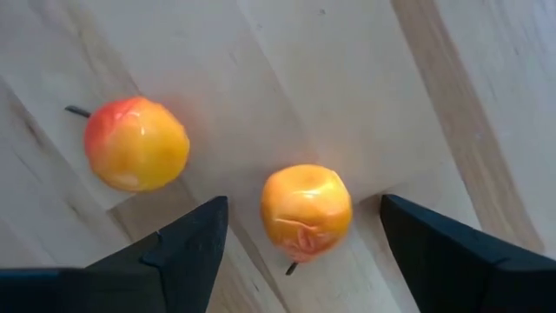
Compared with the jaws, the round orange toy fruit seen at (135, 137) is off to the left.
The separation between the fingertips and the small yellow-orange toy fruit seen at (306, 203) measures 22 millimeters.
